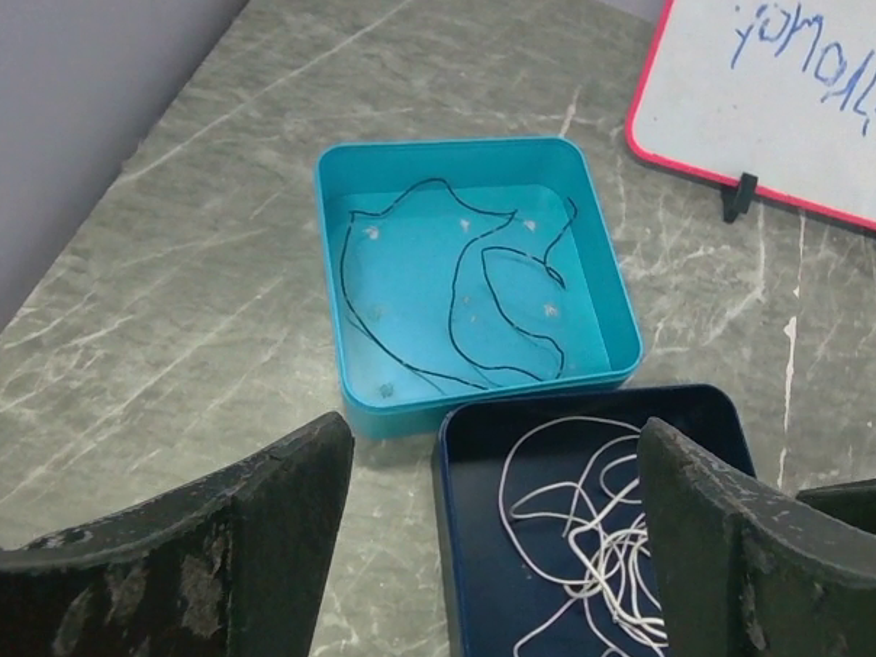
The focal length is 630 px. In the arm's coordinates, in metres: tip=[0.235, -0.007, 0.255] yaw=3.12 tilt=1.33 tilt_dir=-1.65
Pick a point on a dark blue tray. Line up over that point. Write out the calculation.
Dark blue tray: pixel (501, 601)
Going straight down, the gripper lands at: (413, 553)
Error right in the picture ≈ 0.053 m
Error up in the picture ≈ -0.025 m
Picture right, in the arm's axes = (cos(yaw), sin(yaw)) = (cos(3.12), sin(3.12)) = (-1.000, 0.022)
Picture up, in the arm's axes = (-sin(yaw), cos(yaw)) = (-0.022, -1.000)
Move = error right × picture right + error up × picture up = 0.053 × (-1.000, 0.022) + (-0.025) × (-0.022, -1.000) = (-0.052, 0.026) m
New position = tip + move = (0.235, -0.007) + (-0.052, 0.026) = (0.183, 0.019) m
Distance to move = √((-0.052)² + 0.026²) = 0.058 m
Lined up before moving (within 0.02 m)? 0.058 ≥ 0.02, so no
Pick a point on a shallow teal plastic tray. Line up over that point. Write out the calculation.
Shallow teal plastic tray: pixel (467, 211)
Going straight down, the gripper lands at: (413, 553)
Error right in the picture ≈ 0.019 m
Error up in the picture ≈ 0.246 m
Picture right, in the arm's axes = (cos(yaw), sin(yaw)) = (cos(3.12), sin(3.12)) = (-1.000, 0.022)
Picture up, in the arm's axes = (-sin(yaw), cos(yaw)) = (-0.022, -1.000)
Move = error right × picture right + error up × picture up = 0.019 × (-1.000, 0.022) + 0.246 × (-0.022, -1.000) = (-0.024, -0.246) m
New position = tip + move = (0.235, -0.007) + (-0.024, -0.246) = (0.211, -0.253) m
Distance to move = √((-0.024)² + (-0.246)²) = 0.247 m
Lined up before moving (within 0.02 m)? 0.247 ≥ 0.02, so no
